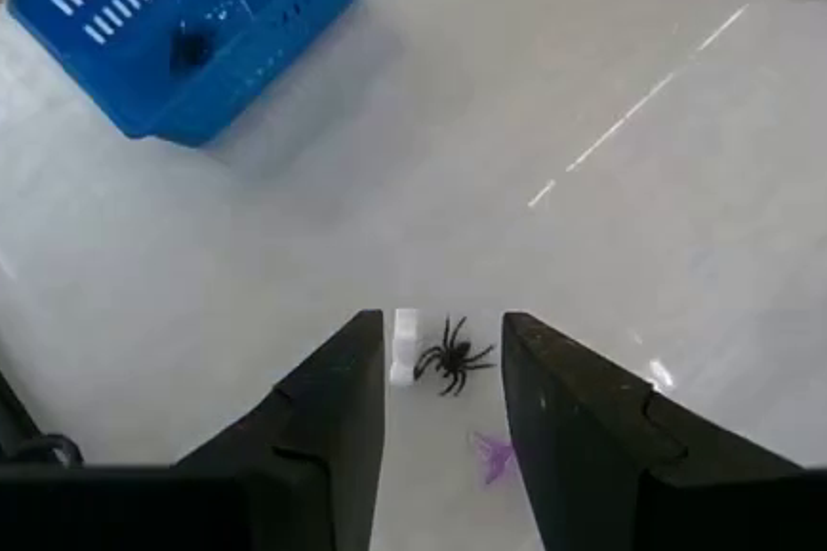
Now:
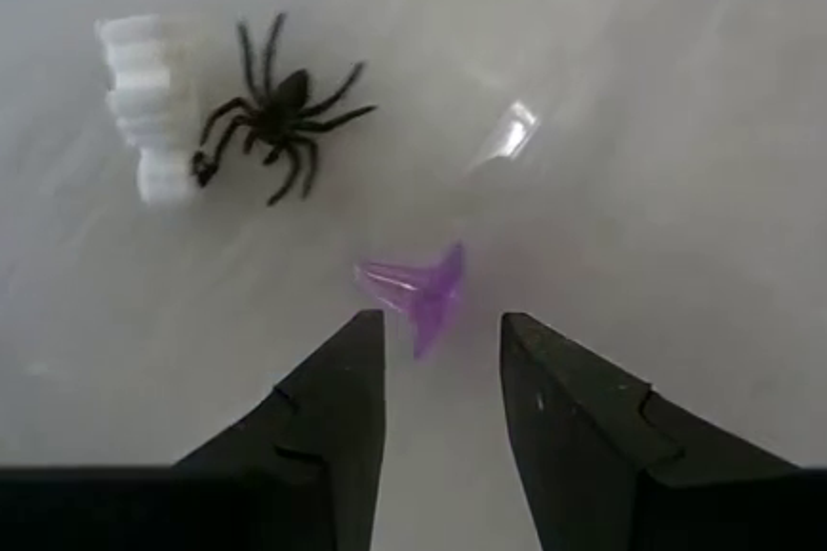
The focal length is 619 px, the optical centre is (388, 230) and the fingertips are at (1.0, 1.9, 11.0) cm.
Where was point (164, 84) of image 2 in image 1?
[412, 336]
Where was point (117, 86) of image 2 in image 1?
[395, 334]
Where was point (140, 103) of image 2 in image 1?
[402, 342]
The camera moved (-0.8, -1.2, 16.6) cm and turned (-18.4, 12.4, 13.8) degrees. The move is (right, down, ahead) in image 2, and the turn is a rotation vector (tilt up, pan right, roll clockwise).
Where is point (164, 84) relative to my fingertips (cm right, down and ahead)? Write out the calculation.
In image 1: (412, 336)
Lens distortion: small
Corrected for the turn = (412, 336) rotated by (18.4, -12.4, -13.8) degrees = (278, 144)
Shift in x = 278 - 164 = 114 px
Pixels from centre = 278 - 388 = -110 px
Depth = (focal length * move right - pixels from centre * move ahead) / shift = (619 * (-0.8) - (-110) * 16.6) / 114 = (-495.2 - (-1826)) / 114 = 1330.8 / 114 = 11.7 cm
Right of the camera = (x - centre x) * depth / focal length = (164 - 388) * 11.7 / 619 = -4.2 cm
Down from the camera = (y - centre y) * depth / focal length = (84 - 230) * 11.7 / 619 = -2.8 cm
Offset = (right, down, depth) - fingertips = (-4.2, -2.8, 11.7) - (1.0, 1.9, 11.0) = (-5.2, -4.7, 0.7) cm
Between the fingers? no
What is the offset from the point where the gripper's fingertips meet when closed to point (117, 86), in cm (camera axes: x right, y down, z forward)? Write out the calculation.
In image 1: (395, 334)
Lens distortion: small
Corrected for the turn = (395, 334) rotated by (18.4, -12.4, -13.8) degrees = (260, 147)
Shift in x = 260 - 117 = 143 px
Pixels from centre = 260 - 388 = -128 px
Depth = (focal length * move right - pixels from centre * move ahead) / shift = (619 * (-0.8) - (-128) * 16.6) / 143 = (-495.2 - (-2124.8)) / 143 = 1629.6 / 143 = 11.4 cm
Right of the camera = (x - centre x) * depth / focal length = (117 - 388) * 11.4 / 619 = -5.0 cm
Down from the camera = (y - centre y) * depth / focal length = (86 - 230) * 11.4 / 619 = -2.7 cm
Offset = (right, down, depth) - fingertips = (-5.0, -2.7, 11.4) - (1.0, 1.9, 11.0) = (-6.0, -4.6, 0.4) cm
Between the fingers? no
